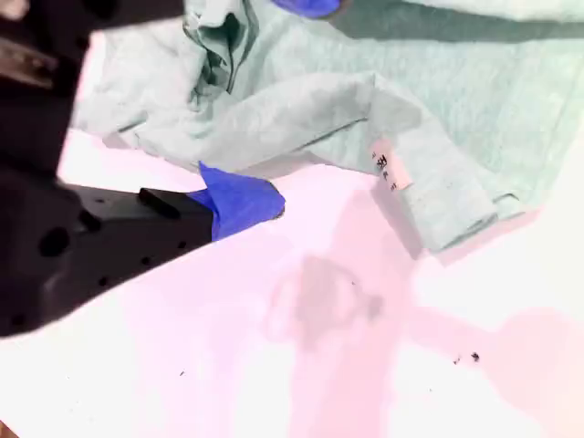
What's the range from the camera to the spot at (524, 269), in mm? 112 millimeters.
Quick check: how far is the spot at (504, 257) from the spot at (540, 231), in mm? 13 millimeters.
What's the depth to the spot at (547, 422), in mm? 109 millimeters.
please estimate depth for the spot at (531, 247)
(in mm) 111 millimeters.
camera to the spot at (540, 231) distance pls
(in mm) 109 millimeters.
